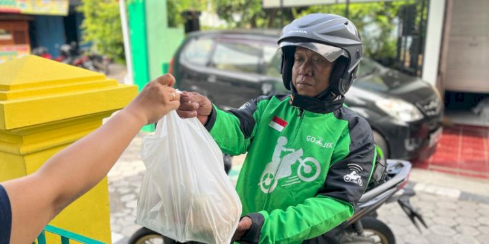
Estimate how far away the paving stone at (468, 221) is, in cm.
371.9
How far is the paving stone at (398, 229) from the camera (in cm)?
358.0
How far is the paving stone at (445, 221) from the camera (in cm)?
372.3
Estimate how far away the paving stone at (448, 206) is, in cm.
404.7
